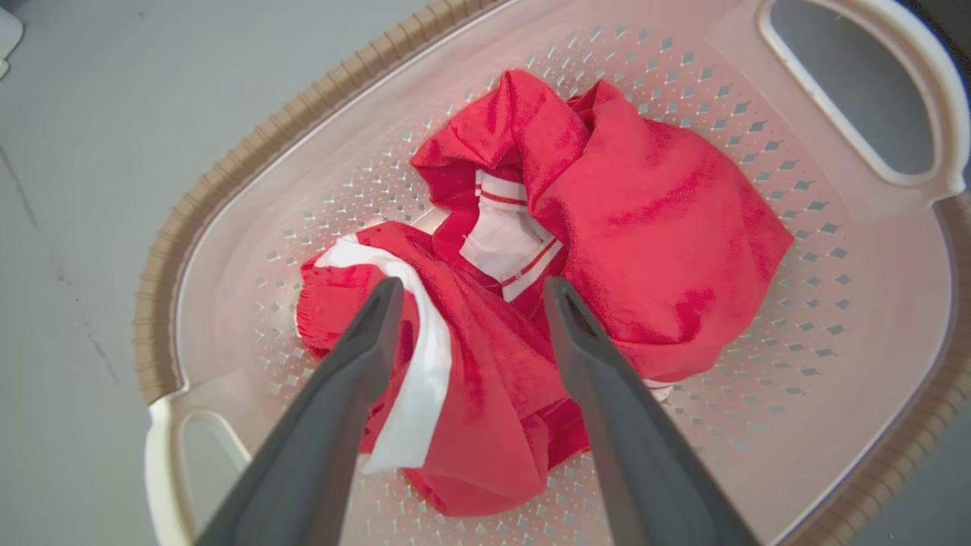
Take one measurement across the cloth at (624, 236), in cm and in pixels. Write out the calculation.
Physical span ≈ 17.5 cm
Endpoints: (455, 116), (748, 323)
Span in pixels = √((748 - 455)² + (323 - 116)²) = 359 px
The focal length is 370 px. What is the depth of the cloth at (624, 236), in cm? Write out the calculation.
Distance = focal length · physical span / span in pixels = 370 · 17.5 / 359 = 18.0 cm
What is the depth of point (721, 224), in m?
0.175
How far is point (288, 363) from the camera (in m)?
0.191
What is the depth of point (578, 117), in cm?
18.3
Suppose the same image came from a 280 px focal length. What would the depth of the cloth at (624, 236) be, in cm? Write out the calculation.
Distance = focal length · physical span / span in pixels = 280 · 17.5 / 359 = 13.6 cm
